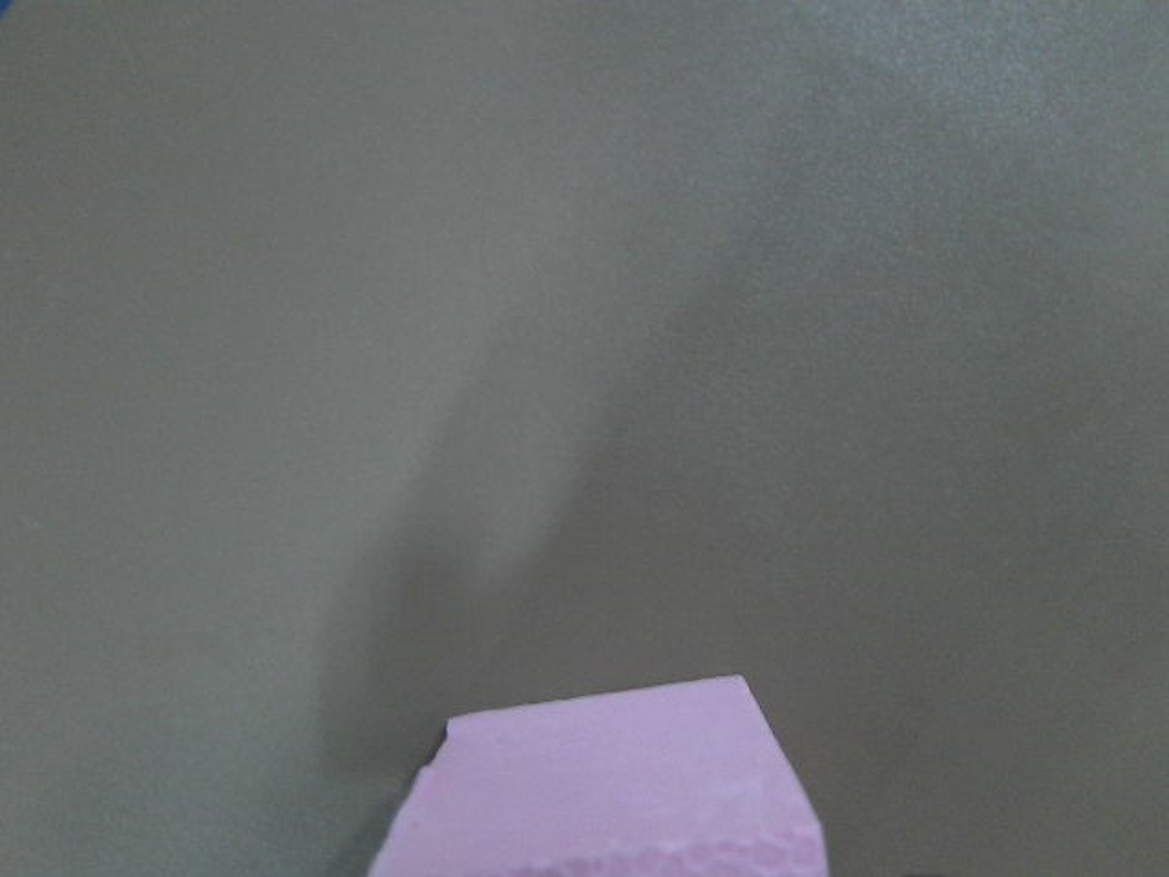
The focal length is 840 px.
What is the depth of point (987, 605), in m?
0.173
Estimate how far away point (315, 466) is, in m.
0.173
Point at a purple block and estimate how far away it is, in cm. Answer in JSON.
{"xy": [667, 781], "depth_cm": 12.5}
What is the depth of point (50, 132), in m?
0.171
